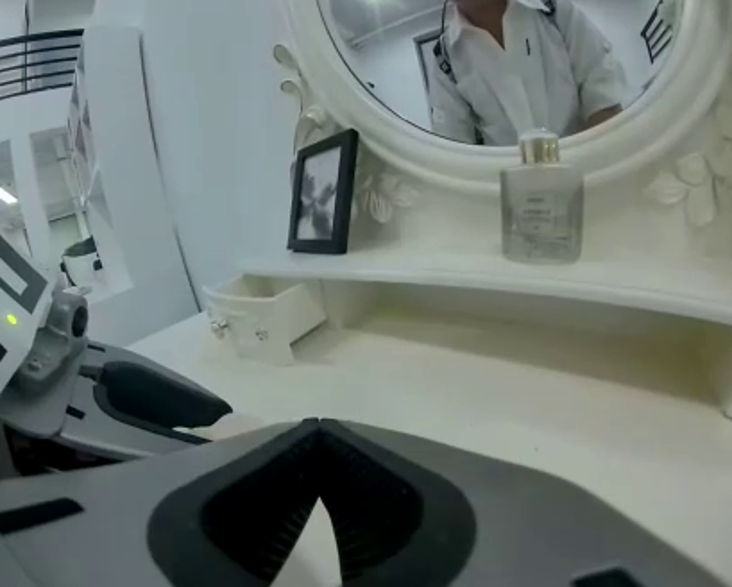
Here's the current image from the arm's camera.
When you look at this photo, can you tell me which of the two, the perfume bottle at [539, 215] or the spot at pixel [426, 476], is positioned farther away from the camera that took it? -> perfume bottle at [539, 215]
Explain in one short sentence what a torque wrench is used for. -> A torque wrench is used to tighten a nut or bolt to a specific torque.
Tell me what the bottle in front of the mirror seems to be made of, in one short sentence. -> It seems to be made of clear glass or plastic.
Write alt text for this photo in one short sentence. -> A robot gripper reaches toward a white vanity table with an oval mirror, a framed picture and a bottle.
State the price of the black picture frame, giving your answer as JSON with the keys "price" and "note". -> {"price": null, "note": "The photo doesn't show what the frame cost, so I can't tell."}
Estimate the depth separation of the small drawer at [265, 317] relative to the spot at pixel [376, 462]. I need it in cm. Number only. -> 18.2
